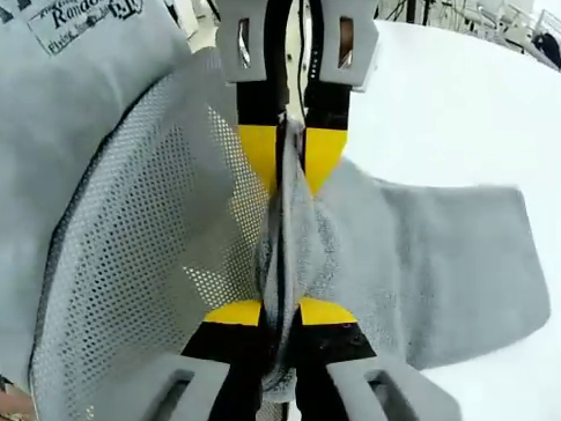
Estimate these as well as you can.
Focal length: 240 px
In the depth comparison of pixel (442,183) and pixel (299,140), the closer one is pixel (299,140).
Pixel (444,298) has a depth from the camera of 176 mm.
The estimated distance from pixel (444,298) to pixel (299,140) is 188 mm.
In camera coordinates, pixel (377,164) has a depth of 270 mm.
The camera is separated from pixel (80,89) by 80 mm.
